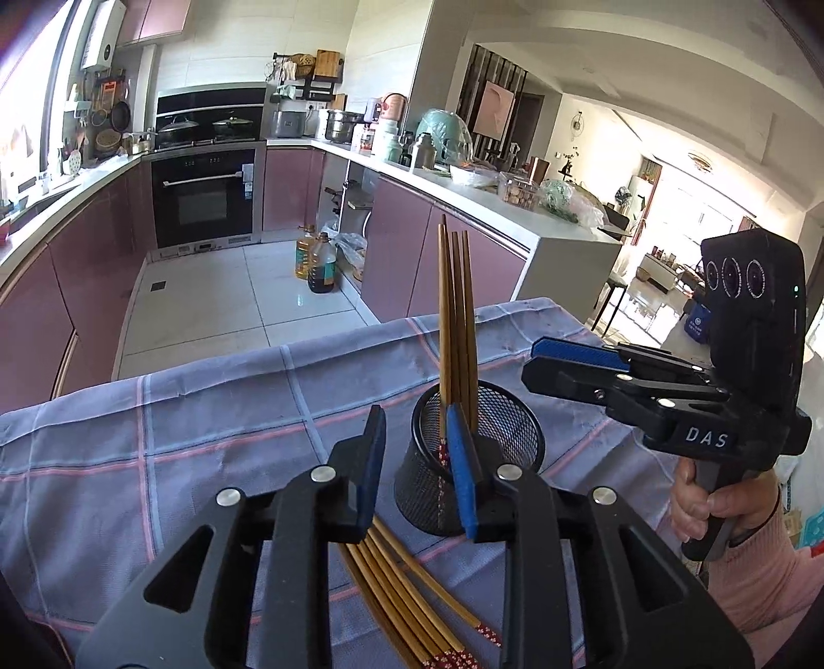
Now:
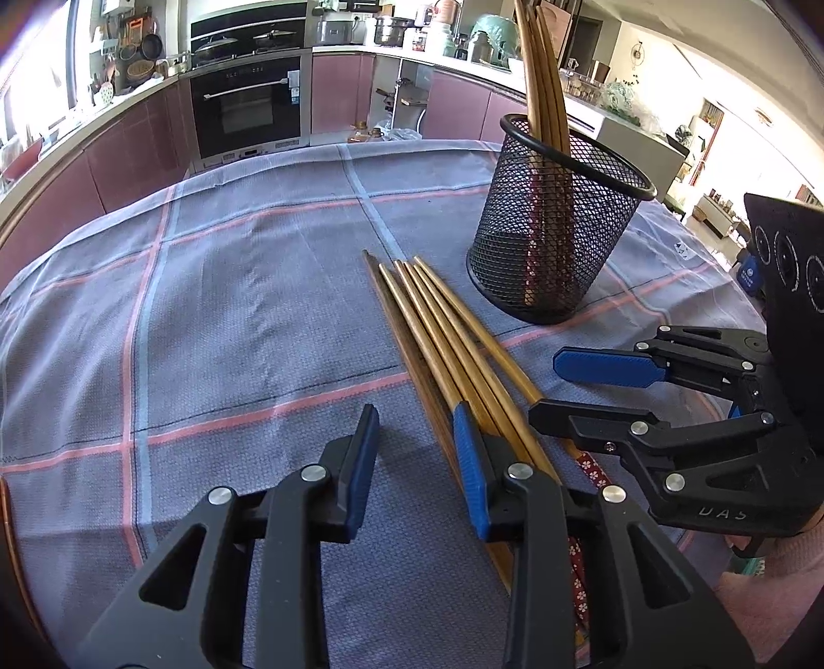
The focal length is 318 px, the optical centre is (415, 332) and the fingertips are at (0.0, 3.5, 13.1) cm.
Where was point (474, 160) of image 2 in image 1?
[404, 353]
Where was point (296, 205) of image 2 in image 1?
[253, 433]
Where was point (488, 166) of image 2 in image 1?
[417, 361]
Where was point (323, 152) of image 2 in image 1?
[268, 359]
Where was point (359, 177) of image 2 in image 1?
[302, 391]
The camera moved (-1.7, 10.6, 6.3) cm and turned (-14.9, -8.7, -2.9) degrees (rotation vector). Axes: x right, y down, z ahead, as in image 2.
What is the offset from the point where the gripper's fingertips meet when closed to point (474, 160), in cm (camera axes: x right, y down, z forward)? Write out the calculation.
In image 1: (404, 353)
Lens distortion: too large to triangulate
Depth ≈ 28.4 cm
Right of the camera ≈ 6.0 cm
Down from the camera ≈ -17.4 cm
From the fingertips = (right, down, depth) − fingertips = (6.0, -17.4, 28.4) − (0.0, 3.5, 13.1) = (6.0, -20.9, 15.3) cm
Between the fingers? no
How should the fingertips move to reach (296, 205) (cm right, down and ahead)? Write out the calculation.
In image 1: (253, 433)
Lens distortion: too large to triangulate
Depth ≈ 20.5 cm
Right of the camera ≈ -8.6 cm
Down from the camera ≈ -9.2 cm
From the fingertips = (right, down, depth) − fingertips = (-8.6, -9.2, 20.5) − (0.0, 3.5, 13.1) = (-8.6, -12.7, 7.4) cm
Between the fingers? no
